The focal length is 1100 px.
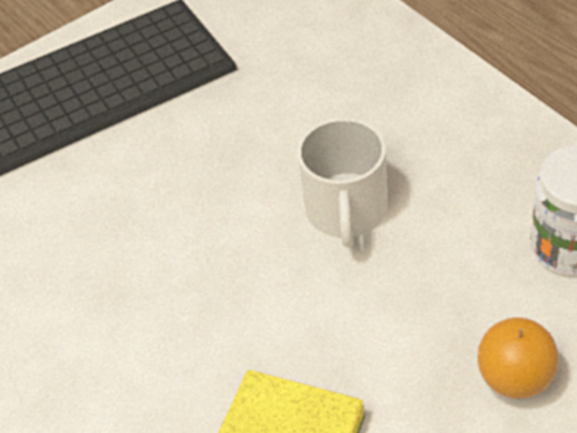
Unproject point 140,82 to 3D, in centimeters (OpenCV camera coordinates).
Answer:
(-15.3, -13.9, 117.1)

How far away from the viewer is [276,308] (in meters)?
0.991

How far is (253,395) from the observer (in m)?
0.906

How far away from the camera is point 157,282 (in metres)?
1.023

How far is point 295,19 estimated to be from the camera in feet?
4.053

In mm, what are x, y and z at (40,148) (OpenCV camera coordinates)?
(-244, -67, 1126)

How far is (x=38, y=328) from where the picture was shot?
100.5cm

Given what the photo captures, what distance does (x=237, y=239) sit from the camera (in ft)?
3.428

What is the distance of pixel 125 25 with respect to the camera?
48.35 inches

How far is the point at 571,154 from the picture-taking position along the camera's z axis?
0.935 meters

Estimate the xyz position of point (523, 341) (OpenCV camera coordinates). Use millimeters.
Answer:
(187, 100, 870)

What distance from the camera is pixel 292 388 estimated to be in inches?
35.69
